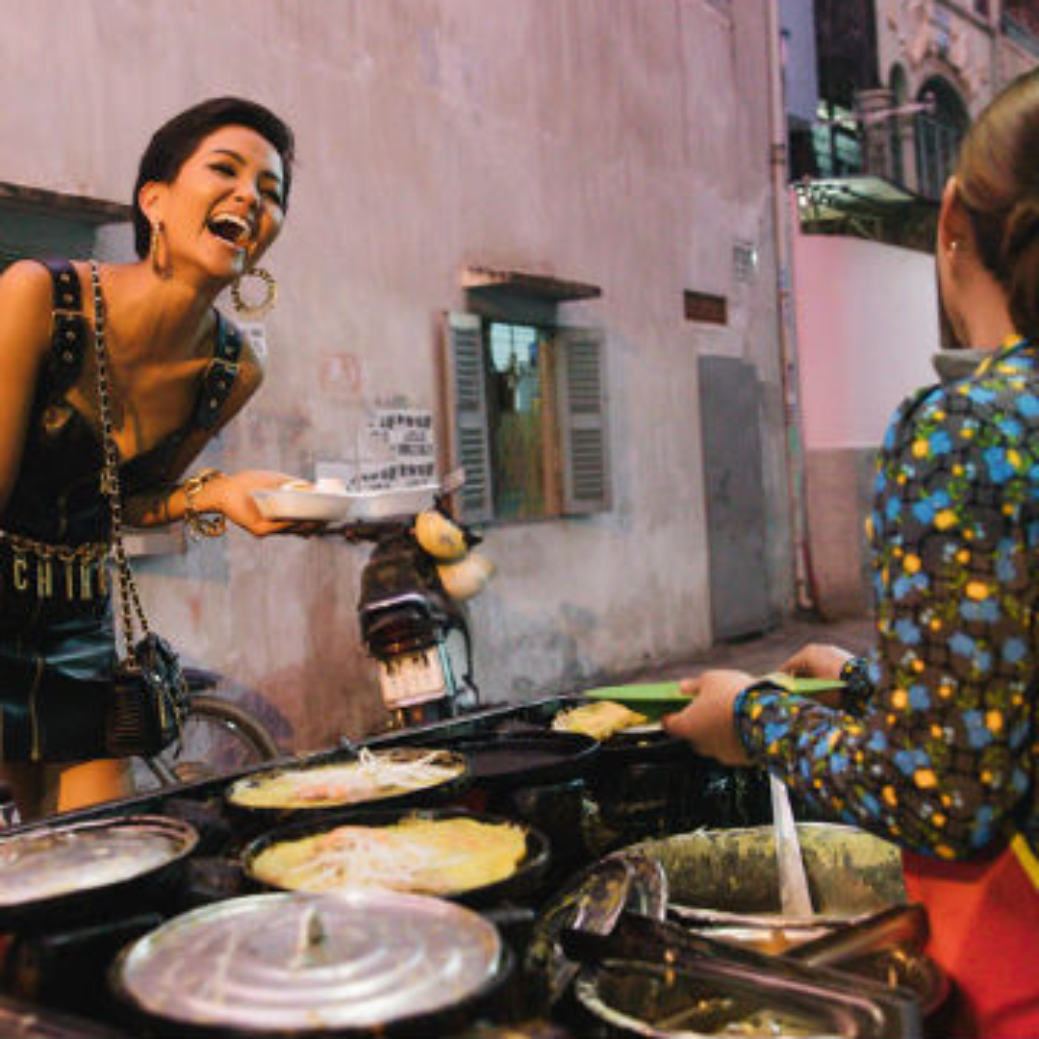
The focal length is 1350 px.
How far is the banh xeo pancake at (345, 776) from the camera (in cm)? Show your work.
Opposite edges: (226, 799), (464, 759)
True size ≈ 34.2 cm
Size in pixels = √((464 − 226)² + (799 − 759)²) = 241 px
Distance = focal length × true size ÷ size in pixels = 1350 × 34.2 ÷ 241 = 191.6 cm
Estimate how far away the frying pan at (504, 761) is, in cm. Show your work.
Opposite edges: (431, 747), (597, 752)
True size ≈ 24.6 cm
Size in pixels = √((597 − 431)² + (752 − 747)²) = 166 px
Distance = focal length × true size ÷ size in pixels = 1350 × 24.6 ÷ 166 = 200.1 cm
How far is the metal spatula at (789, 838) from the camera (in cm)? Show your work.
Opposite edges: (782, 781), (798, 920)
True size ≈ 17.9 cm
Size in pixels = √((798 − 782)² + (920 − 781)²) = 140 px
Distance = focal length × true size ÷ size in pixels = 1350 × 17.9 ÷ 140 = 172.6 cm
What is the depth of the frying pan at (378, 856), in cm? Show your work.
Opposite edges: (253, 851), (541, 864)
True size ≈ 33.8 cm
Size in pixels = √((541 − 253)² + (864 − 851)²) = 288 px
Distance = focal length × true size ÷ size in pixels = 1350 × 33.8 ÷ 288 = 158.4 cm
